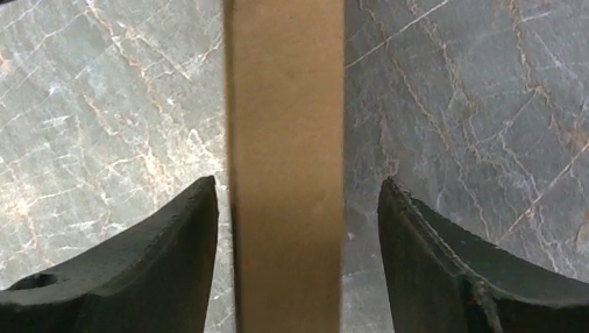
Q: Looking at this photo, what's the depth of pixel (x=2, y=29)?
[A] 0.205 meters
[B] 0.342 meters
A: [A]
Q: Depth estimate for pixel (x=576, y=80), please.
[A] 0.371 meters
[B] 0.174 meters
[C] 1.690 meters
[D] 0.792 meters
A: [B]
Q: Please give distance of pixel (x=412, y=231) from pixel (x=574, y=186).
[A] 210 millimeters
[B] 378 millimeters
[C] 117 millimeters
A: [C]
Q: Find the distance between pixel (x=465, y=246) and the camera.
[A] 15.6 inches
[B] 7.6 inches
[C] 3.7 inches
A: [C]
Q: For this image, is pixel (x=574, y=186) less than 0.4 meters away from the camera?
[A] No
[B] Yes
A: [B]
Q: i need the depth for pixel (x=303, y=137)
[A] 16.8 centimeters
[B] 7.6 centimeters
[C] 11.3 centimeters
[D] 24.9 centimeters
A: [C]
